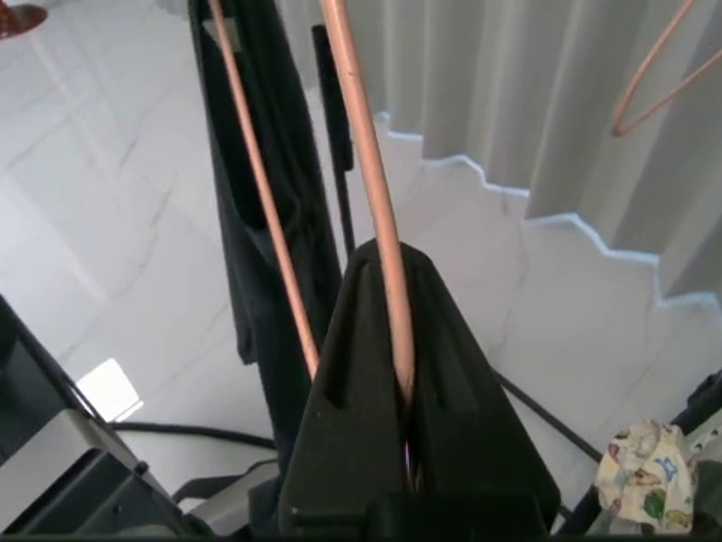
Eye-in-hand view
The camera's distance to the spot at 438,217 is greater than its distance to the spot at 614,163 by 0.8 feet.
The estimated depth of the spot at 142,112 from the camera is 6.3 feet.
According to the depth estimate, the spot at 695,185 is 3.6 feet from the camera.
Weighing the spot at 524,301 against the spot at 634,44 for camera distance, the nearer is the spot at 634,44.
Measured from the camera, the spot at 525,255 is 4.5 feet away.
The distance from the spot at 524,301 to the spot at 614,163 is 1.4 feet.
